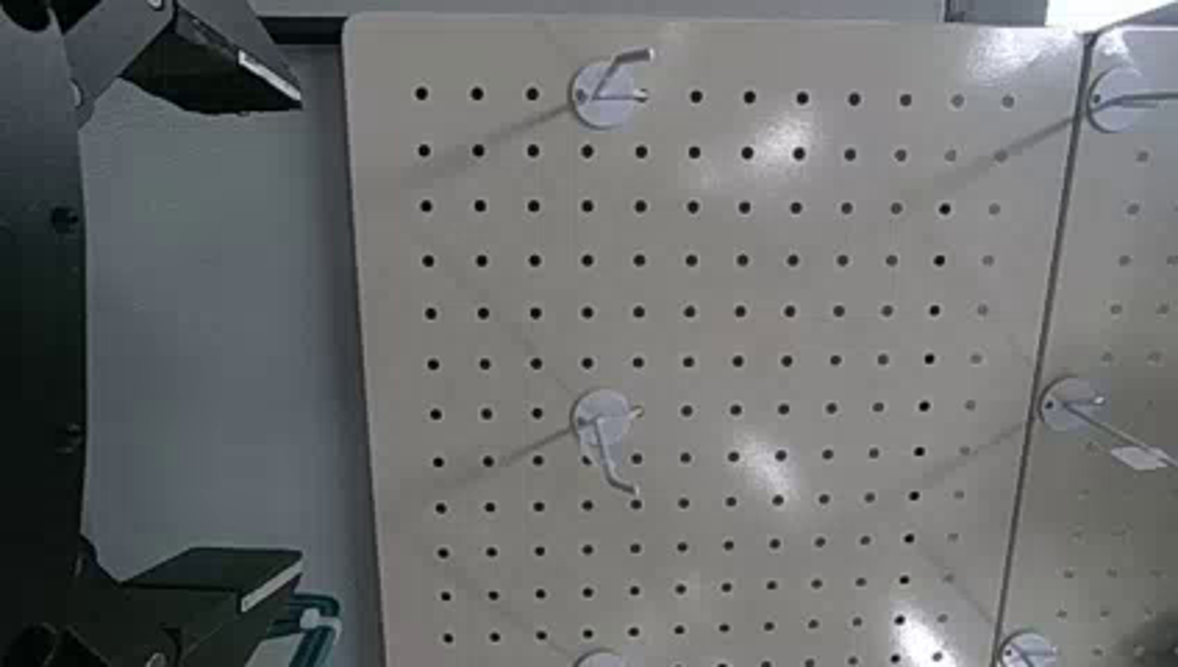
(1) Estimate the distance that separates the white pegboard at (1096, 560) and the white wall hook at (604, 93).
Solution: 42.7 cm.
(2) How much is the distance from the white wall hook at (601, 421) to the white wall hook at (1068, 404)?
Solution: 28.6 cm.
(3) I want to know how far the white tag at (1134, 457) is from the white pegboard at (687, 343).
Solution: 28.7 cm.
